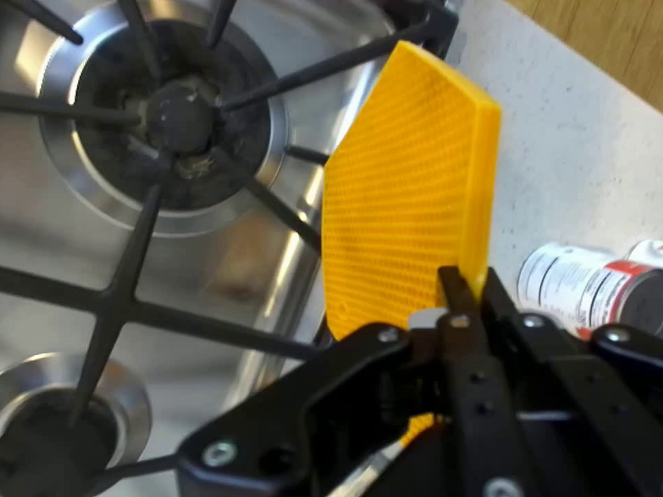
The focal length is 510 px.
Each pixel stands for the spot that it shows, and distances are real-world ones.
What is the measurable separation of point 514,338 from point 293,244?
293mm

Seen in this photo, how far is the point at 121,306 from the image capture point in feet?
1.006

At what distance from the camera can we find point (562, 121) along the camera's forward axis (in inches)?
17.42

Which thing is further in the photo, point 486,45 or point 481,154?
point 486,45

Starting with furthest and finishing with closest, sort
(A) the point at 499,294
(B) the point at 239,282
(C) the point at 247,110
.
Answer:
(B) the point at 239,282 → (C) the point at 247,110 → (A) the point at 499,294

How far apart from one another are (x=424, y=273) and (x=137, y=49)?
0.239 m

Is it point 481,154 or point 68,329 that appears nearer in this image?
point 481,154

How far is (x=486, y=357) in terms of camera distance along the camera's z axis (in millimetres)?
103

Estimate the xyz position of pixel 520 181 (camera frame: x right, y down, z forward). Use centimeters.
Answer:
(16.9, -6.0, 44.2)

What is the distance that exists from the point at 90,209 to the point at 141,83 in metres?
0.097

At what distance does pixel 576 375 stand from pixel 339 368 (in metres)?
0.048

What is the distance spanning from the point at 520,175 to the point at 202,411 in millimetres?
334

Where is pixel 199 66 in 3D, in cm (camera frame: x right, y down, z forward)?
(-8.3, -11.5, 32.9)

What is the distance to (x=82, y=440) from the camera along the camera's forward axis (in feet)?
1.131

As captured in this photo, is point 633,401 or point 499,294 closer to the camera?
point 633,401

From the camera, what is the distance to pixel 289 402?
9.8cm

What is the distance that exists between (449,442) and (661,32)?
2073mm

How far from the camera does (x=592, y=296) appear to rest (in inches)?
15.17

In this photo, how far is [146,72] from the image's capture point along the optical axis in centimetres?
32.1

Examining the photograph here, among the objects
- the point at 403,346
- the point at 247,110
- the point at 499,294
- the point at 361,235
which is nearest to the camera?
the point at 403,346

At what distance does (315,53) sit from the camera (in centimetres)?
37.6

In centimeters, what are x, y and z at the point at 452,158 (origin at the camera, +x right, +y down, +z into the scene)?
(4.1, -3.0, 16.7)

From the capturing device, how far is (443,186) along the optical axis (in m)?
0.173
